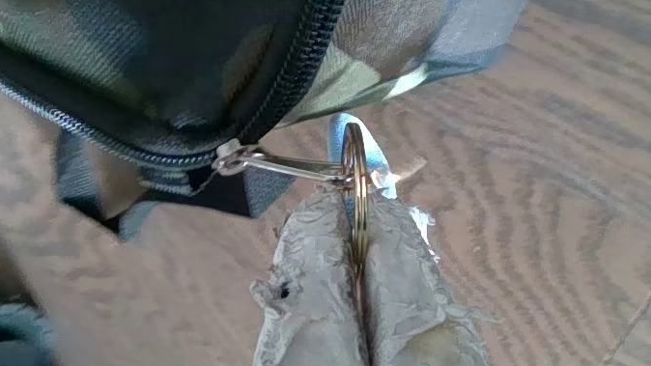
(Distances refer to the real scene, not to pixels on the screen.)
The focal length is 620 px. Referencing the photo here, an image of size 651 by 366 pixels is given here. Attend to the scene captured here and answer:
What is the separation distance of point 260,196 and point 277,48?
19.1 centimetres

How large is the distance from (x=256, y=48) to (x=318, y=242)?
0.167 ft

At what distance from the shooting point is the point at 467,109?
0.939 feet

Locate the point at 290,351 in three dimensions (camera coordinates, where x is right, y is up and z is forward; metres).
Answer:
(-0.005, -0.024, 0.086)

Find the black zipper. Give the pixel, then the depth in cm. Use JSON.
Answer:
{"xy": [307, 36], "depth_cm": 13.2}

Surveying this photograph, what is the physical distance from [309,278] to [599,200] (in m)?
0.201

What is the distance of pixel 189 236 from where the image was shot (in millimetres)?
405

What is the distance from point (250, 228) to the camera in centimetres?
37.4

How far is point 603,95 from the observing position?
25.5cm

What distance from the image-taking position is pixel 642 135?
0.250 meters

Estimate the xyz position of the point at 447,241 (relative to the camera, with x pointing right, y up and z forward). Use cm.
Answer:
(5.9, -2.9, 30.5)

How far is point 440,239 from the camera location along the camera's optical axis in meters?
0.307

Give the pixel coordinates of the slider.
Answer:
(233, 159)

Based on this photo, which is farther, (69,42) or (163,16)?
(69,42)

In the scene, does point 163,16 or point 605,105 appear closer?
point 163,16

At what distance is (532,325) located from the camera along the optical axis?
0.290 meters

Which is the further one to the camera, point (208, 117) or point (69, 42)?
point (69, 42)

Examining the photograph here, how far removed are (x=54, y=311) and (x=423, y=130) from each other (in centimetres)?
38.4

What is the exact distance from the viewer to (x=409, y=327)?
0.293 feet
